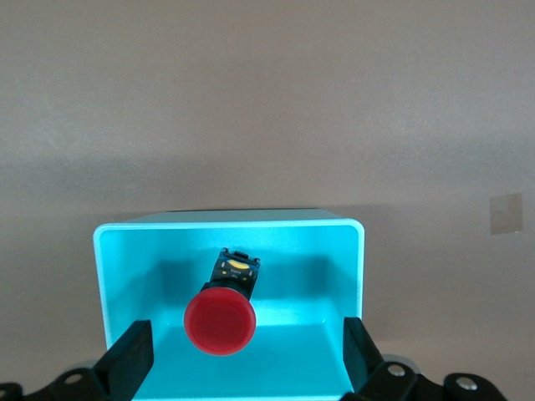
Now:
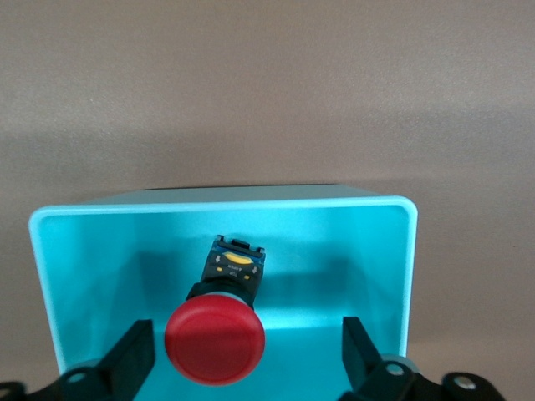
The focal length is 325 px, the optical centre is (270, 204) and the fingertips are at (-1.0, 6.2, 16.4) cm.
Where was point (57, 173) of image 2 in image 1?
[100, 198]
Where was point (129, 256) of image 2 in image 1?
[154, 263]
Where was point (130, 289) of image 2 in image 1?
[154, 289]
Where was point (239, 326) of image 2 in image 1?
[237, 311]
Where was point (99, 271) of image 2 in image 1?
[133, 273]
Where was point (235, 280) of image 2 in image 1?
[235, 280]
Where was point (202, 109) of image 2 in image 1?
[213, 149]
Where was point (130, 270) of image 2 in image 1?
[154, 274]
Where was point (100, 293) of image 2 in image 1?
[133, 291]
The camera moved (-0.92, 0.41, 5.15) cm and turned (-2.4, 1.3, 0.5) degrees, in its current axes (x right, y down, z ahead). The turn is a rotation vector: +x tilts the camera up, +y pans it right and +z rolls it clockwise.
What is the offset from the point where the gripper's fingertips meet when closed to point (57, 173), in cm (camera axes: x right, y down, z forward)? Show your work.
Same point in image 1: (100, 198)
Lens distortion: small
Corrected for the turn = (100, 198) rotated by (2.4, -1.3, -0.5) degrees = (90, 186)
Parallax in x = 90 - 57 = 33 px
Pixels from centre = 90 - 270 = -180 px
Depth = (focal length · move right - pixels from centre · move ahead) / parallax = (325 · (-0.92) - (-180) · 5.15) / 33 = (-299 - (-927)) / 33 = 628 / 33 = 19.0 cm
Right of the camera = (x - centre x) · depth / focal length = (57 - 270) · 19.0 / 325 = -12.5 cm
Down from the camera = (y - centre y) · depth / focal length = (173 - 204) · 19.0 / 325 = -1.8 cm
From the fingertips = (right, down, depth) - fingertips = (-12.5, -1.8, 19.0) - (-1.0, 6.2, 16.4) = (-11.5, -8.0, 2.6) cm
If I closed now, would that point be between the fingertips? no
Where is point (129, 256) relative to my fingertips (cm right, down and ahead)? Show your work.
Same point in image 1: (154, 263)
Lens distortion: small
Corrected for the turn = (154, 263) rotated by (2.4, -1.3, -0.5) degrees = (147, 251)
Parallax in x = 147 - 129 = 18 px
Pixels from centre = 147 - 270 = -123 px
Depth = (focal length · move right - pixels from centre · move ahead) / parallax = (325 · (-0.92) - (-123) · 5.15) / 18 = (-299 - (-633.45)) / 18 = 334.45 / 18 = 18.6 cm
Right of the camera = (x - centre x) · depth / focal length = (129 - 270) · 18.6 / 325 = -8.1 cm
Down from the camera = (y - centre y) · depth / focal length = (256 - 204) · 18.6 / 325 = 3.0 cm
From the fingertips = (right, down, depth) - fingertips = (-8.1, 3.0, 18.6) - (-1.0, 6.2, 16.4) = (-7.1, -3.2, 2.2) cm
If I closed now, would that point be between the fingertips? no
